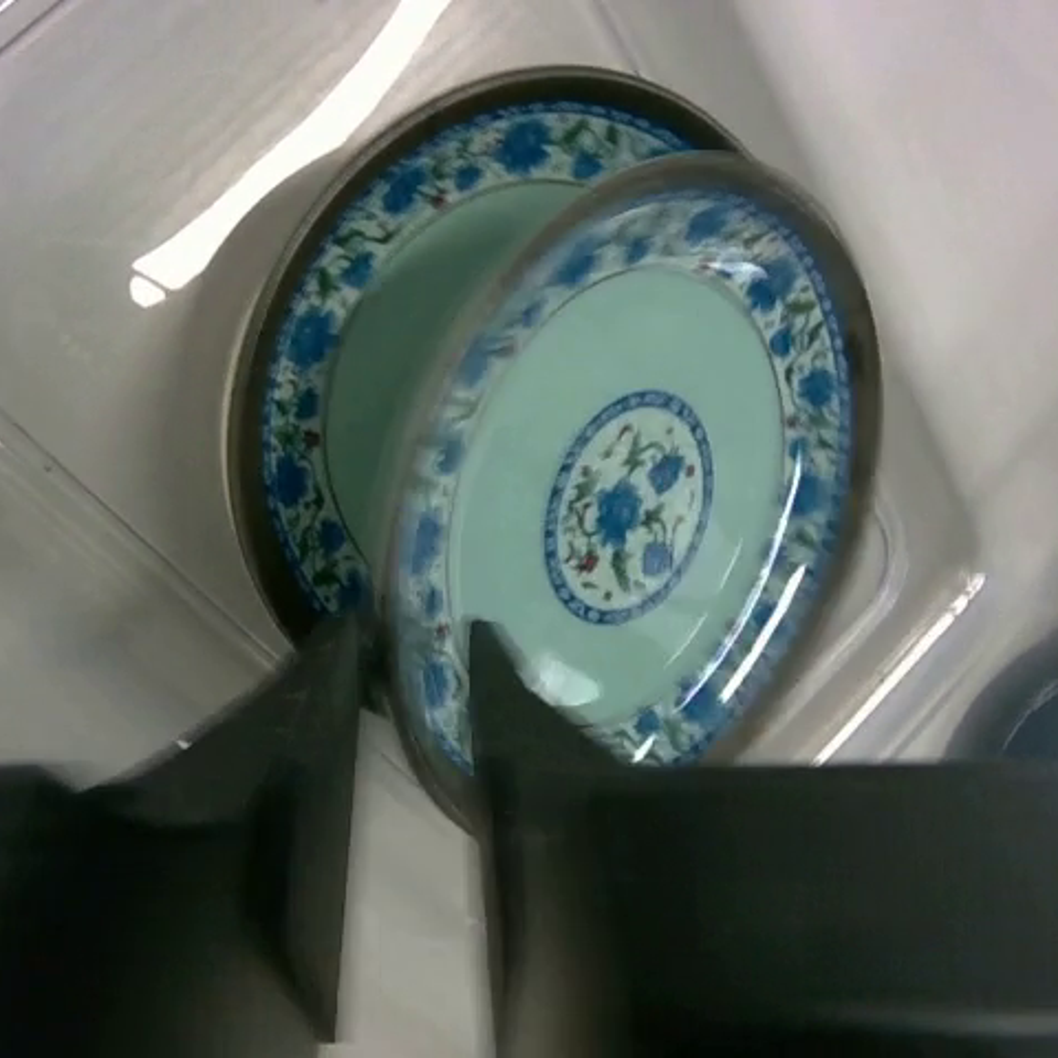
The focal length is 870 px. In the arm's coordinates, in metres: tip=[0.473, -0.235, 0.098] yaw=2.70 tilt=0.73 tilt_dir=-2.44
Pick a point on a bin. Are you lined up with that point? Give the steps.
Bin: pixel (12, 331)
Going straight down, the gripper lands at: (408, 624)
Offset right in the picture ≈ -0.067 m
Offset up in the picture ≈ 0.053 m
Picture right, in the arm's axes = (cos(yaw), sin(yaw)) = (cos(2.70), sin(2.70)) = (-0.904, 0.427)
Picture up, in the arm's axes = (-sin(yaw), cos(yaw)) = (-0.427, -0.904)
Move = offset right × picture right + offset up × picture up = -0.067 × (-0.904, 0.427) + 0.053 × (-0.427, -0.904) = (0.038, -0.077) m
Target = tip + move = (0.473, -0.235) + (0.038, -0.077) = (0.511, -0.312) m
Length of the move = √(0.038² + (-0.077)²) = 0.086 m
Lined up (within 0.02 m)? 0.086 ≥ 0.02, so no
